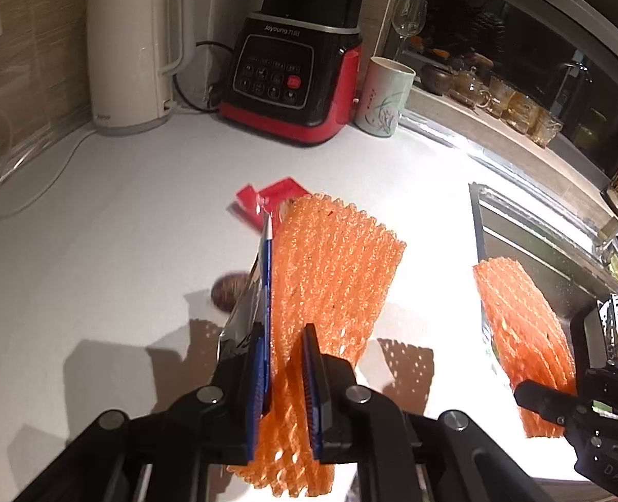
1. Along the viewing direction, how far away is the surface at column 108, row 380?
About 0.195 metres from the camera.
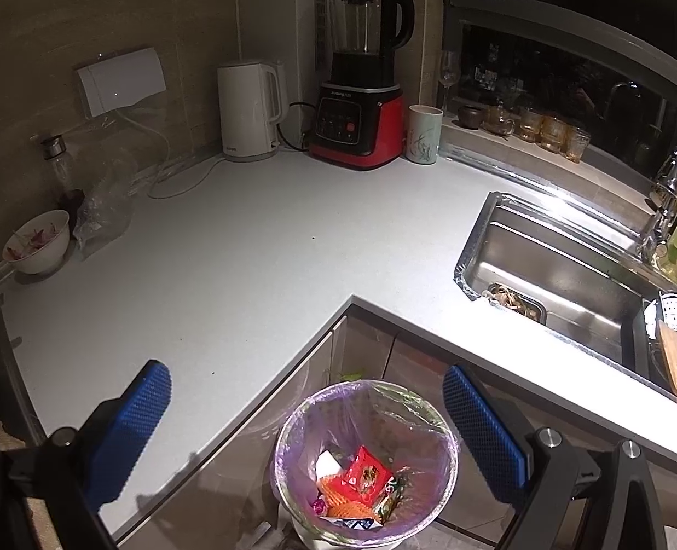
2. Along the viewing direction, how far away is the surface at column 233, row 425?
About 0.318 metres from the camera.
